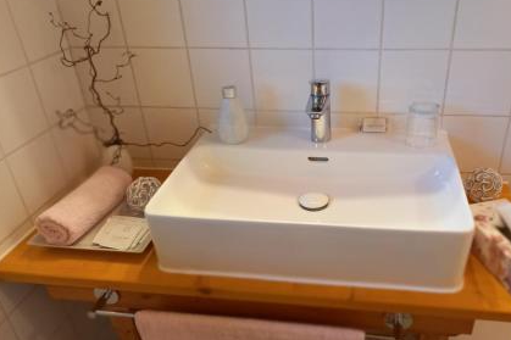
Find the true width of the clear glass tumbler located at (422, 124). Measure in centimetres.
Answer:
7.2 cm
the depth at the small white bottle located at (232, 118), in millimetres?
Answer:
1349 mm
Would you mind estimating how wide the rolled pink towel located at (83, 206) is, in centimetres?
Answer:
8.4 cm
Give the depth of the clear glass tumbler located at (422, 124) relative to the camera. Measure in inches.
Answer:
53.2 in
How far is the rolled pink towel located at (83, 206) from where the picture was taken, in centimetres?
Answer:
127.1 cm
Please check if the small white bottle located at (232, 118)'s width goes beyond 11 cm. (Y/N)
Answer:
N
